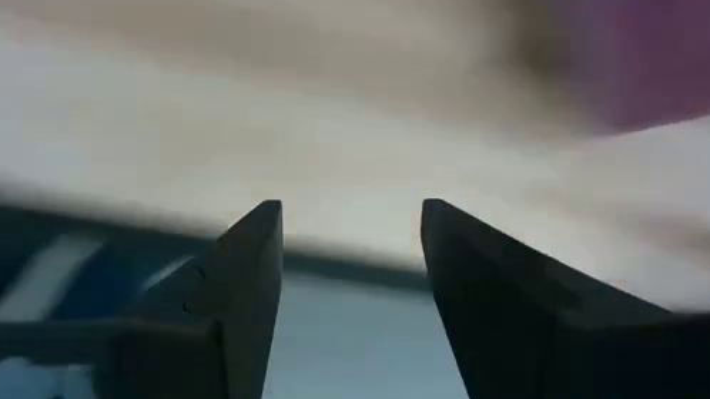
The axial distance from the jaws to the maroon hat at pixel (663, 22) is 6.5 centimetres.
Aiming the tool tip at the maroon hat at pixel (663, 22) without moving forward requires 10.6 centimetres to the right and 4.2 centimetres up.
